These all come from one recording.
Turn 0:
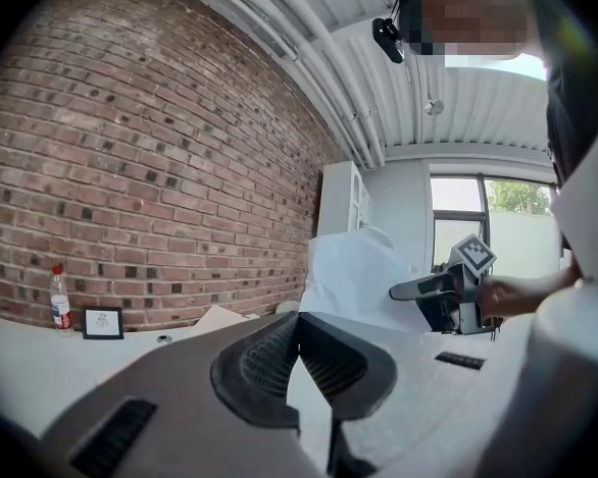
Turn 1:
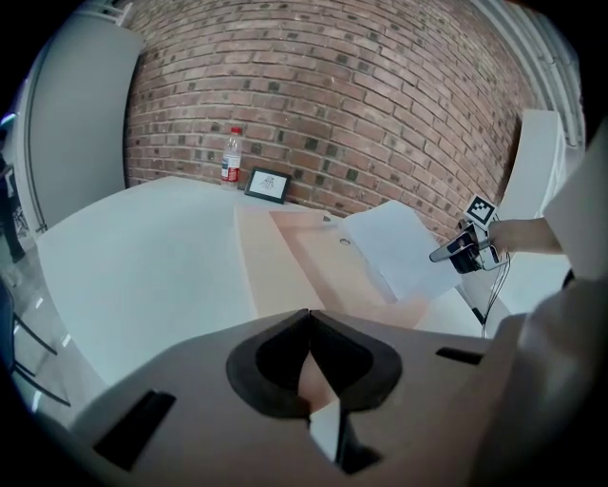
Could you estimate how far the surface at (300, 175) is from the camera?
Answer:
51.6 cm
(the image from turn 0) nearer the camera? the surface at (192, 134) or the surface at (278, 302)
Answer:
the surface at (192, 134)
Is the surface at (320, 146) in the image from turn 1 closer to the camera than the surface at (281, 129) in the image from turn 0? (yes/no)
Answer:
yes
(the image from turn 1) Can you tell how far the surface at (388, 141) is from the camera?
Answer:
43.1 cm
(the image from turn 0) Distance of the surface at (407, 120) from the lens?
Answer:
149.3 cm
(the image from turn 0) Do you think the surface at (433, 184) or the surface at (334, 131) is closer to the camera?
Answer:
the surface at (334, 131)
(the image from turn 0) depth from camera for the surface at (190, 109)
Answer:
45.8 cm
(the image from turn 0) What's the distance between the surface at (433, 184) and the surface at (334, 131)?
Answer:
184.3 cm
